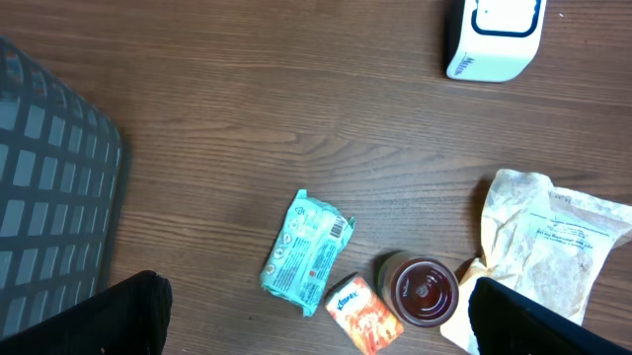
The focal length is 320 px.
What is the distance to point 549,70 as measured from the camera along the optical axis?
1.373 feet

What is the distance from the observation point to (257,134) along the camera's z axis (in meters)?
0.407

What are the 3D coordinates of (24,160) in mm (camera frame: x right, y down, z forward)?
(-212, -13, 230)

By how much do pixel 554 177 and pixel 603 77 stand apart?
15.5 centimetres

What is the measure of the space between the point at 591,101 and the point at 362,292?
0.384 m

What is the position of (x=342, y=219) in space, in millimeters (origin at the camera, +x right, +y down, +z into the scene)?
(29, 47, 369)

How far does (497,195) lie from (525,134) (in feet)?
0.351

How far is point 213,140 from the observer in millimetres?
406

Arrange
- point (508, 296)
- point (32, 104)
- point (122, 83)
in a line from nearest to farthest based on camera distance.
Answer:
point (508, 296) < point (32, 104) < point (122, 83)

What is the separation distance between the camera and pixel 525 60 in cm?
36.4

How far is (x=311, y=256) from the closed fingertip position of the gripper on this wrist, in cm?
26.9

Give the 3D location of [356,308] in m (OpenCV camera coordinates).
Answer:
(0.043, 0.141, 0.347)

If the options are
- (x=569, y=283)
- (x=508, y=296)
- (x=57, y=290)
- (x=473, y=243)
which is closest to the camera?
(x=508, y=296)

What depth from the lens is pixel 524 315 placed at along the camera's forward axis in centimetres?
7.2

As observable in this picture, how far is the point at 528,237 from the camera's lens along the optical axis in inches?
13.45

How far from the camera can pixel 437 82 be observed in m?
0.417

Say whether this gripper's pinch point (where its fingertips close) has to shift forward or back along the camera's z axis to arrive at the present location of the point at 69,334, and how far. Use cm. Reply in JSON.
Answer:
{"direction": "back", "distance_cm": 3.4}

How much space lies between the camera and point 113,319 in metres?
0.073

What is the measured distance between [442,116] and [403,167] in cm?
8.5

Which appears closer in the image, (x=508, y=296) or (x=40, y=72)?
(x=508, y=296)

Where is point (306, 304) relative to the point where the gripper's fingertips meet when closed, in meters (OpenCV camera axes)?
(-0.010, 0.102, 0.249)

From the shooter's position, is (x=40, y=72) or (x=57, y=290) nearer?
(x=40, y=72)

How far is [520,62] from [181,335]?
50.5 cm

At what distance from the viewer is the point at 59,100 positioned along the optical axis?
0.262m

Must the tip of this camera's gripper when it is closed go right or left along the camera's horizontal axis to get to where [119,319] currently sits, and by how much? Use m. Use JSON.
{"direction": "left", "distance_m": 0.046}

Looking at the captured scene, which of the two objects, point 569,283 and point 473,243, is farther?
point 473,243

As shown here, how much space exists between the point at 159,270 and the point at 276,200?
0.161 m
